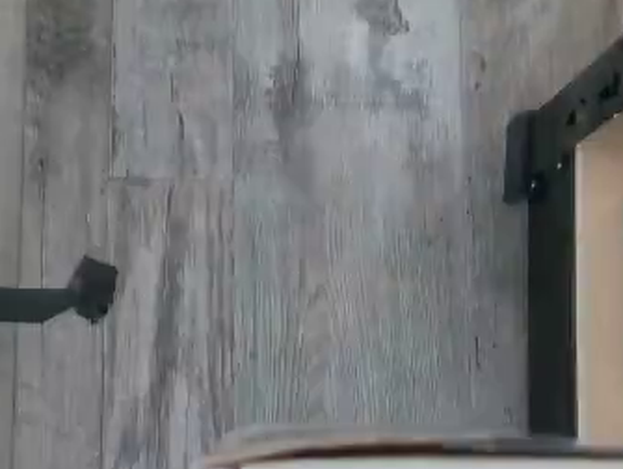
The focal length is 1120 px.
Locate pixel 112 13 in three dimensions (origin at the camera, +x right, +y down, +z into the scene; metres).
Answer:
(-0.113, -0.124, 0.641)

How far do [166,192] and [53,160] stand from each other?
65 mm

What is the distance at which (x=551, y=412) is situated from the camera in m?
0.587

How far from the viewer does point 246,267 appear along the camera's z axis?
0.618 metres

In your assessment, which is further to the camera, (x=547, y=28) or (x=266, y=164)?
(x=547, y=28)

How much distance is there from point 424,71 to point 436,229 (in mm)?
93

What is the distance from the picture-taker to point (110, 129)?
62.5 centimetres

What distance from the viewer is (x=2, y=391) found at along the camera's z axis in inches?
22.89

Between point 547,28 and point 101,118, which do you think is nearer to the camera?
point 101,118

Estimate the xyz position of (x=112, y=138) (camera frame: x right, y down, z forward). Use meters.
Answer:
(-0.111, -0.053, 0.624)

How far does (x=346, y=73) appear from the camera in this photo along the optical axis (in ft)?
2.149

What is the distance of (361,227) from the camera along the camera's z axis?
635mm

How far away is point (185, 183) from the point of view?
62.4cm

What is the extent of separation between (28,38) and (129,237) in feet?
0.414

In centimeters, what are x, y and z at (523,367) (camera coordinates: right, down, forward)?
(11.7, 7.4, 63.1)

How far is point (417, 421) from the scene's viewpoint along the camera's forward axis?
0.614 metres

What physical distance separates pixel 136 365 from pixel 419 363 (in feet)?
0.512

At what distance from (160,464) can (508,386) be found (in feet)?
0.648

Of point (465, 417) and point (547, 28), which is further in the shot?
point (547, 28)

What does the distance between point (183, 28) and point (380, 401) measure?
23.7 centimetres

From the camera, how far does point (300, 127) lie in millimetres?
643
